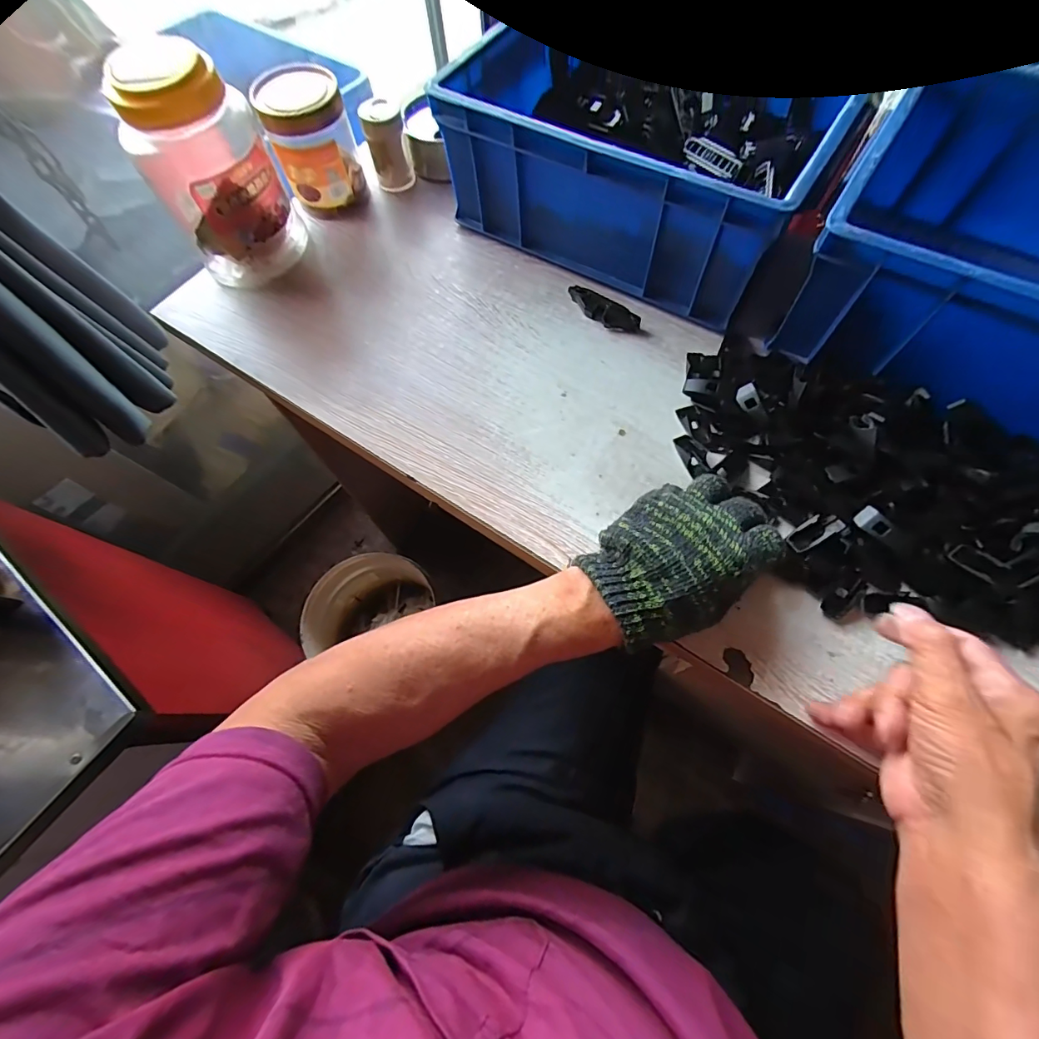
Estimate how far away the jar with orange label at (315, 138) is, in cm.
50.3
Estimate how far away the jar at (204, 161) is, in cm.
45.7
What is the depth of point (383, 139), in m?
0.514
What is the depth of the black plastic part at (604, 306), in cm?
45.6
